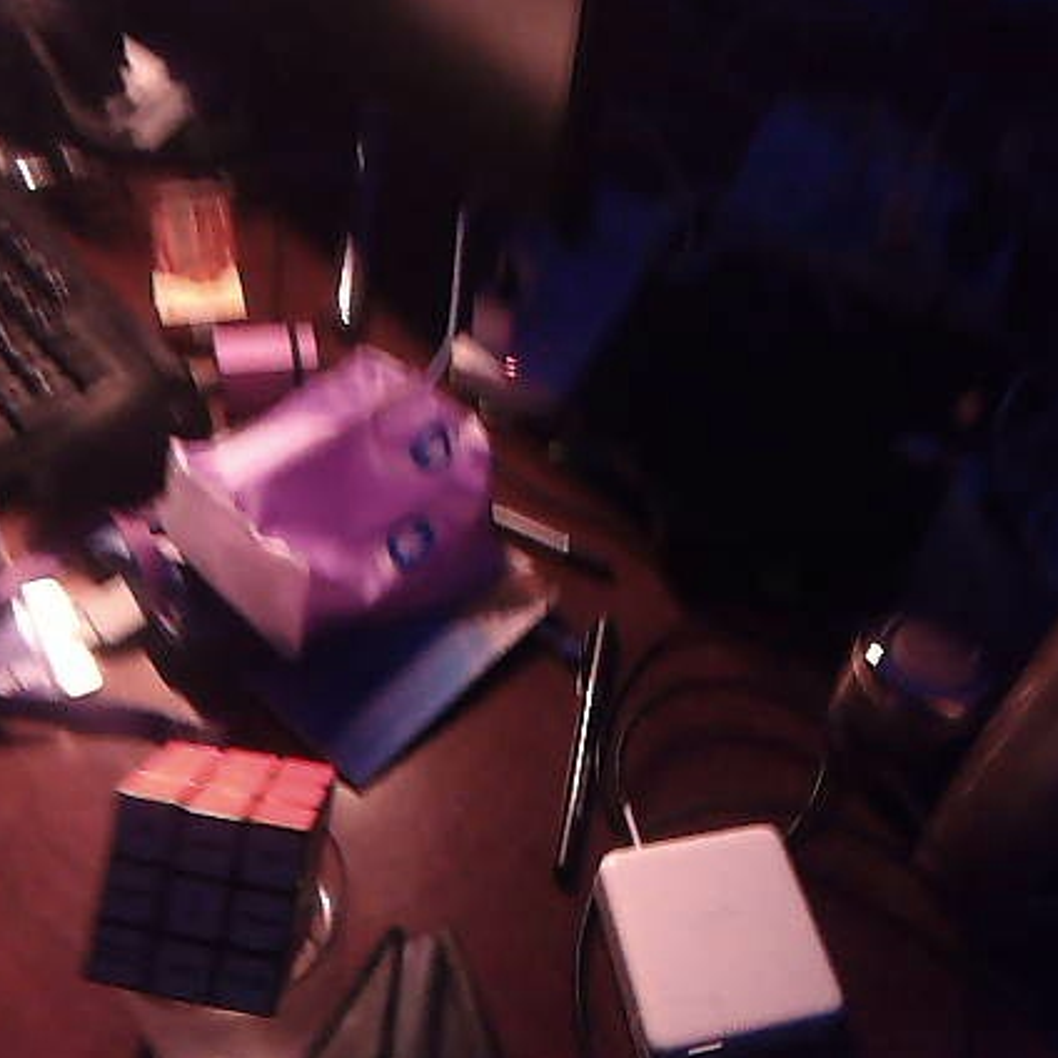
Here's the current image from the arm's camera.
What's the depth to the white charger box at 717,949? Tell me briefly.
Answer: In camera coordinates, the white charger box at 717,949 has a depth of 44.0 centimeters.
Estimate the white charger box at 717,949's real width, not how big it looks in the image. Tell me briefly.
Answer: The width across the white charger box at 717,949 works out to 8.1 centimeters.
